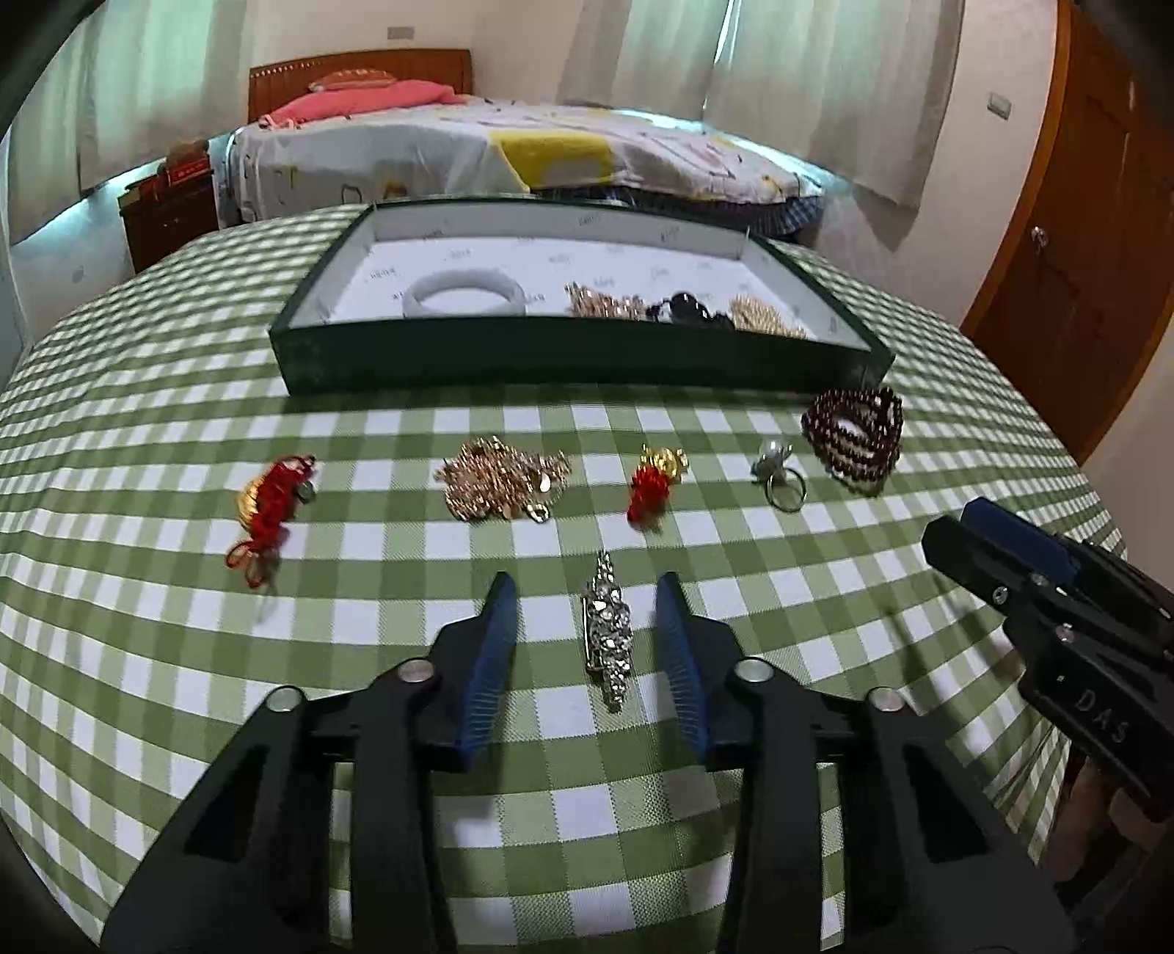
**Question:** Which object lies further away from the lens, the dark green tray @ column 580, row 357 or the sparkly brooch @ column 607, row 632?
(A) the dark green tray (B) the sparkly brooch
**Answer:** (A)

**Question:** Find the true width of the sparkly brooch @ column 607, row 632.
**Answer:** 0.013 meters

